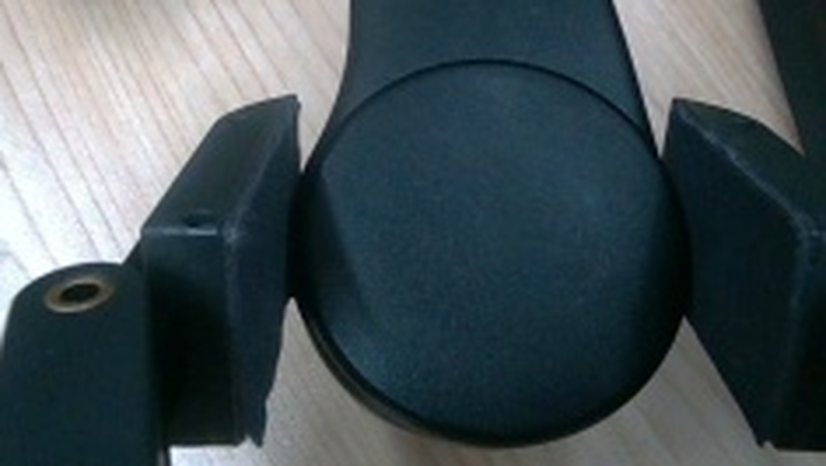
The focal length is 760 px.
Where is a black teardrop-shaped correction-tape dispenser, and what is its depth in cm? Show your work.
Pixel: (491, 240)
Endpoints: (302, 183), (634, 82)
Size in the image = √((634 − 302)² + (183 − 82)²) = 347 px
Actual size ≈ 3.9 cm
Depth = focal length × actual size ÷ size in the image = 760 × 3.9 ÷ 347 = 8.5 cm
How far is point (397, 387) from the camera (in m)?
0.075
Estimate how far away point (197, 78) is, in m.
0.157
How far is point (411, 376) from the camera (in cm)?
7.5
